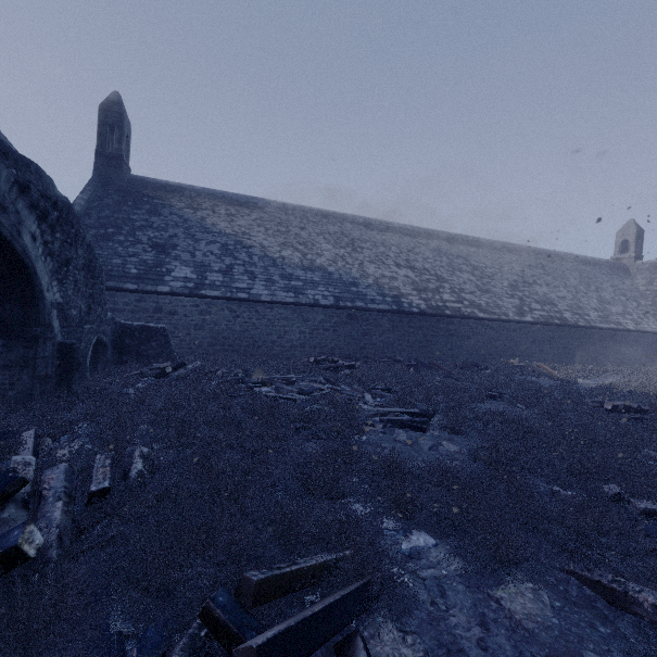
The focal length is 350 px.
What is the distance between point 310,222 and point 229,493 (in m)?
18.9

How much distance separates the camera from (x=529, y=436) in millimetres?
6650

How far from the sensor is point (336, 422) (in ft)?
22.3

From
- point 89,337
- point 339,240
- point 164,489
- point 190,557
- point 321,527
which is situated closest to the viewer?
point 190,557

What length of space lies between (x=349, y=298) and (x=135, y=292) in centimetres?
909

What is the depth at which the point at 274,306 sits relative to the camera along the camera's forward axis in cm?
1521

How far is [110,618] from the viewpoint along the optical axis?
2.58 meters

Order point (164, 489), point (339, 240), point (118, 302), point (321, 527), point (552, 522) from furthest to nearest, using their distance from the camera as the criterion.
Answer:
point (339, 240) > point (118, 302) > point (552, 522) > point (164, 489) > point (321, 527)

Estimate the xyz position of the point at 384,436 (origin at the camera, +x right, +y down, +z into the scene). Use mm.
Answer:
(1172, 2235, 7331)

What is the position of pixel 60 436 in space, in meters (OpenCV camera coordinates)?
(-4.50, 1.79, 5.80)

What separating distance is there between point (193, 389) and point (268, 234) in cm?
1184

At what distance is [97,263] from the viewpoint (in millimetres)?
8937

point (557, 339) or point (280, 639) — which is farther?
point (557, 339)

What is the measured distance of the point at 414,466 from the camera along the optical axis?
17.6 ft

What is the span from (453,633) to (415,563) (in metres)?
0.60

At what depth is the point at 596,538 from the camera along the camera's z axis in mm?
4032

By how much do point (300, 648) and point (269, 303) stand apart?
13492 millimetres

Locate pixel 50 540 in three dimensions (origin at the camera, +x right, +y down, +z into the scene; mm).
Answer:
(-2424, 1839, 3030)

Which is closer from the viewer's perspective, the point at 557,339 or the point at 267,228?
the point at 267,228

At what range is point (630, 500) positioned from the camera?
464 cm

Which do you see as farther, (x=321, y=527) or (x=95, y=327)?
(x=95, y=327)

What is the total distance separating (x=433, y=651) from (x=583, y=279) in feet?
102

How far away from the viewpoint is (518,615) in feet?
9.78
